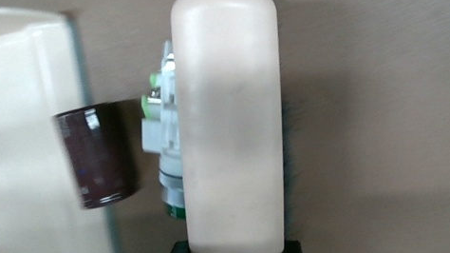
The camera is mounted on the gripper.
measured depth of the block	178 mm.
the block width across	29 mm.
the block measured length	50 mm.
